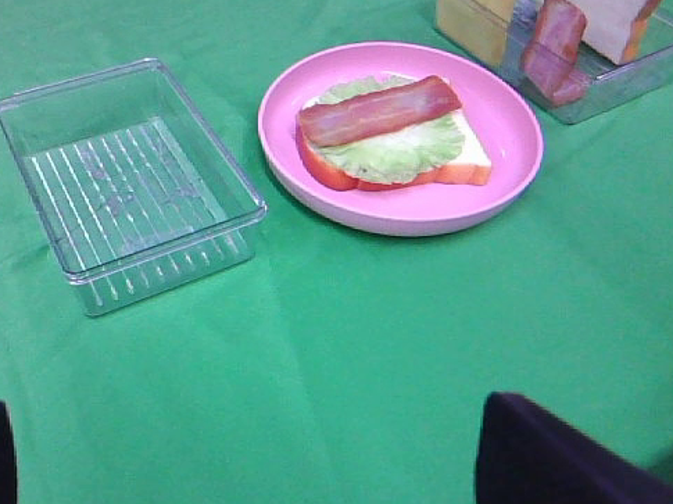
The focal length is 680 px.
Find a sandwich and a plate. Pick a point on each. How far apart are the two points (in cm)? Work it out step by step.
Sandwich: pixel (393, 132), depth: about 51.8 cm
Plate: pixel (430, 208), depth: about 49.6 cm
Difference across the image: about 6.4 cm
Depth difference = 51.8 - 49.6 = 2.2 cm
Distance = sqrt(difference across the image^2 + depth difference^2) = sqrt(6.4^2 + 2.2^2) = 6.8 cm
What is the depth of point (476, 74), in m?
0.56
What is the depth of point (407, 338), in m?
0.43
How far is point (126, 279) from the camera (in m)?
0.43
